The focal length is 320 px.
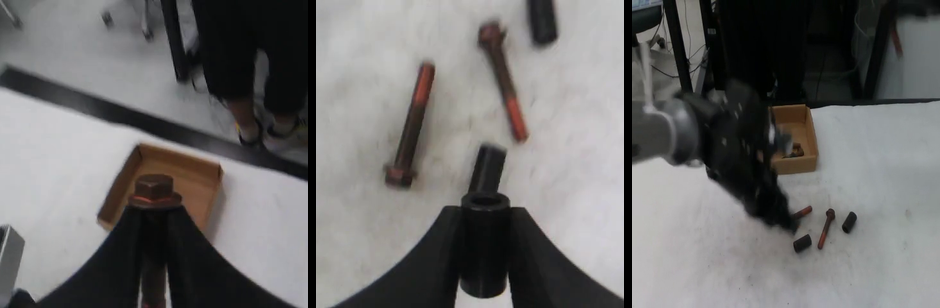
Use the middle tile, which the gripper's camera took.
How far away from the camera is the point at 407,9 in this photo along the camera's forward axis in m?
0.247

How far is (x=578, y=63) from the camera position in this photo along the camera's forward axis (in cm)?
28.0

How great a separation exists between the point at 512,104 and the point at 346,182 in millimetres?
132

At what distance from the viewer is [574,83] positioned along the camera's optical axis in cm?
27.6

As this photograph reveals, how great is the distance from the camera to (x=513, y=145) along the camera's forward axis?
25.2 centimetres

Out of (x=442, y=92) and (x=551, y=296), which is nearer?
(x=551, y=296)

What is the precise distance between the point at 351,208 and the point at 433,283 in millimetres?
161

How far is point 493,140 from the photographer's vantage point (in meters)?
0.249

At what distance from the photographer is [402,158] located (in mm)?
217

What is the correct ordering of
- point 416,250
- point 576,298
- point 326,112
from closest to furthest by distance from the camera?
point 576,298
point 416,250
point 326,112

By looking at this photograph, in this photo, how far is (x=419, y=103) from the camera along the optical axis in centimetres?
22.1

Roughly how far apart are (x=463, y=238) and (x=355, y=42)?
0.607ft

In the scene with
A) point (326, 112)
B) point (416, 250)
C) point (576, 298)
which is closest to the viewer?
point (576, 298)

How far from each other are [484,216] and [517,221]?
0.010 m

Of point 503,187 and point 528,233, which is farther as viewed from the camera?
point 503,187

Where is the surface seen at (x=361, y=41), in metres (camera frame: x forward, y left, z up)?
(0.235, 0.080, 0.083)

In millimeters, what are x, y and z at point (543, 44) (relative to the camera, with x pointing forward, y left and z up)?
(268, -64, 94)

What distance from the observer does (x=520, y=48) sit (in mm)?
268

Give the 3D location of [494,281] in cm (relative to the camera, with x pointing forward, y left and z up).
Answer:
(10.8, -0.8, -4.3)

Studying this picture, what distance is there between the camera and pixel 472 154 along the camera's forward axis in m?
0.242

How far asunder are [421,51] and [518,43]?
84mm

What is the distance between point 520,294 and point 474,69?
0.639ft

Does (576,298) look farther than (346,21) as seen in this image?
No
